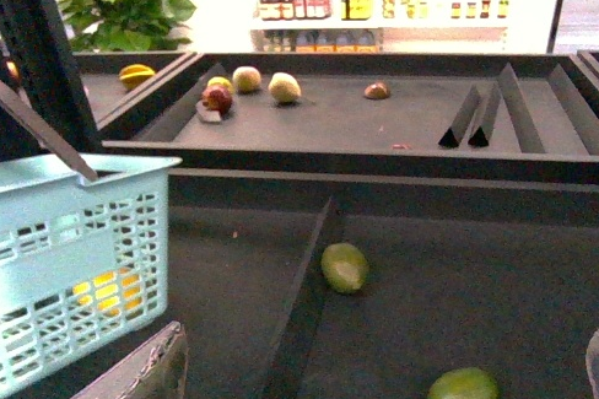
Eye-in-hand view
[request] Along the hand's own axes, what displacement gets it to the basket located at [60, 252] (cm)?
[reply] Left: 27.4 cm / down: 17.1 cm / forward: 30.5 cm.
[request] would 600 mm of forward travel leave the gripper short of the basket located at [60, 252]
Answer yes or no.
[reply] No.
